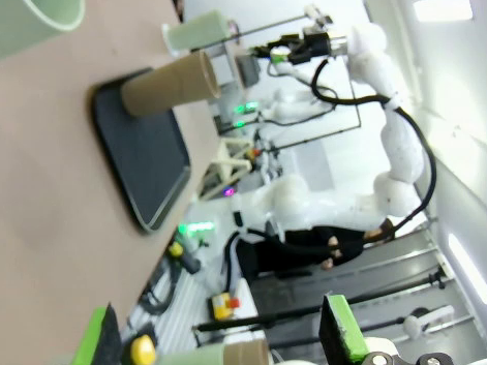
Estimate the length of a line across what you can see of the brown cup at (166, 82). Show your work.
Physical span ≈ 6.6 cm
Edge pixels: (162, 67), (174, 105)
Span in pixels = sqrt((174 - 162)^2 + (105 - 67)^2) = 40 px
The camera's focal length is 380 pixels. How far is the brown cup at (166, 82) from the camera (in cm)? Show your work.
Depth = focal length * physical span / span in pixels = 380 * 6.6 / 40 = 62.7 cm
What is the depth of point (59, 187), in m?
0.439
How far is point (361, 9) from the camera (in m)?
3.242
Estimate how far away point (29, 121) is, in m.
0.409
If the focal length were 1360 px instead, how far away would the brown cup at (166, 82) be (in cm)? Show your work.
Depth = focal length * physical span / span in pixels = 1360 * 6.6 / 40 = 224.4 cm
